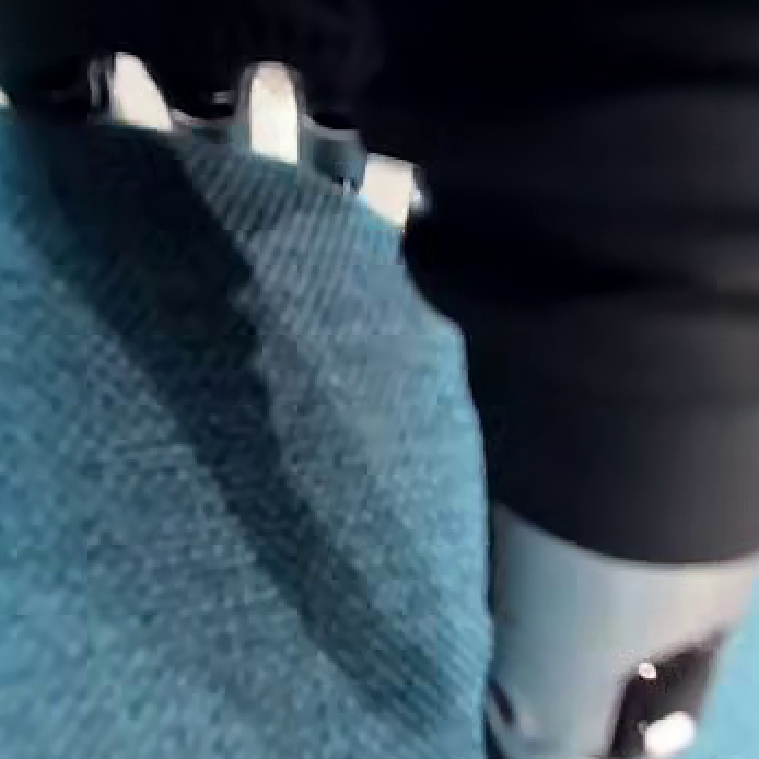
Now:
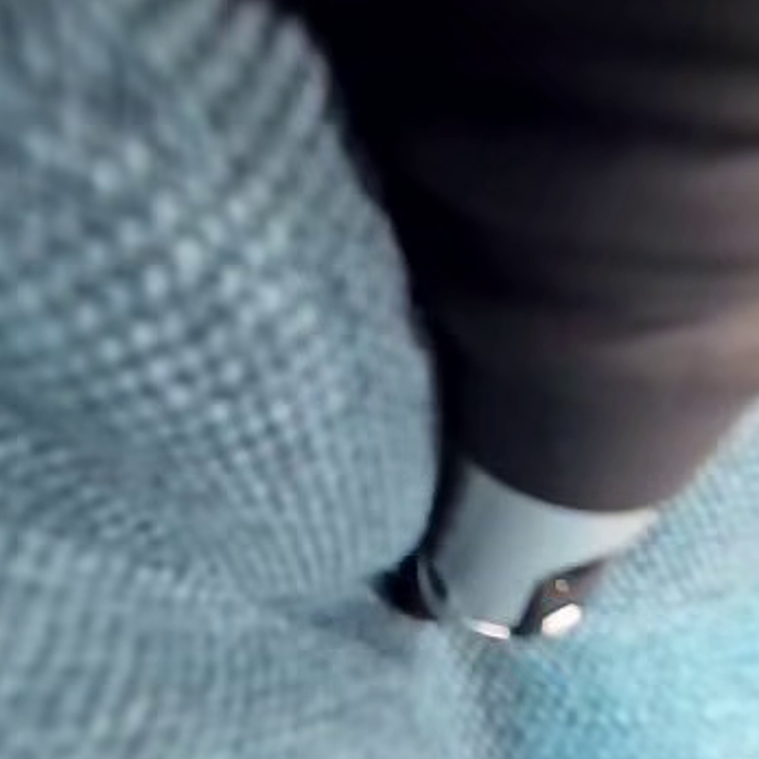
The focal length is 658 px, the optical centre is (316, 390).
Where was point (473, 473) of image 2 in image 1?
on the gripper
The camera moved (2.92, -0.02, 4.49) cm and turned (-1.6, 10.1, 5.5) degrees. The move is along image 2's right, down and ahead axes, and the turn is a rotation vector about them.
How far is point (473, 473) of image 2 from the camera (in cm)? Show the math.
In image 1: it moves with the camera, so can't triangulate
Depth by eye ≈ 8.1 cm
